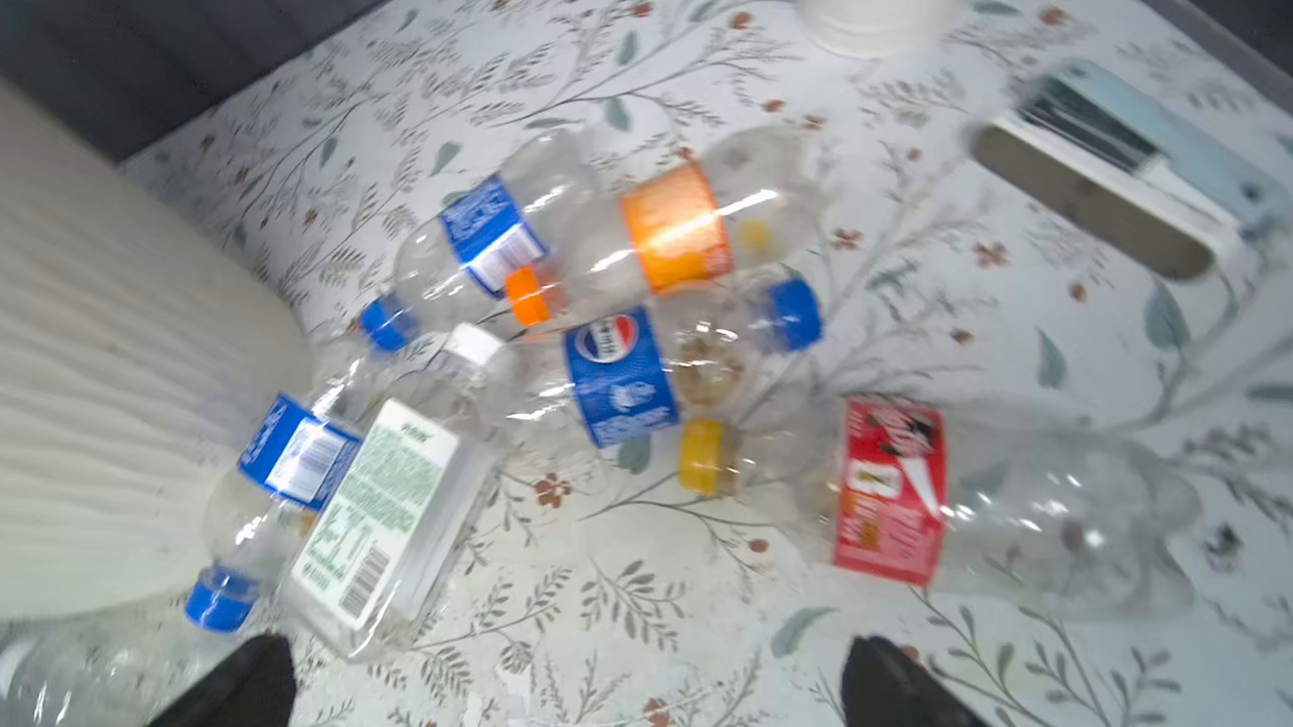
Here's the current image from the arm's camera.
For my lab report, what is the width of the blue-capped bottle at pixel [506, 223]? 5.4 cm
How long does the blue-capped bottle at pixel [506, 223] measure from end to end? 15.3 cm
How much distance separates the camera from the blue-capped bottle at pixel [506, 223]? 30.2 cm
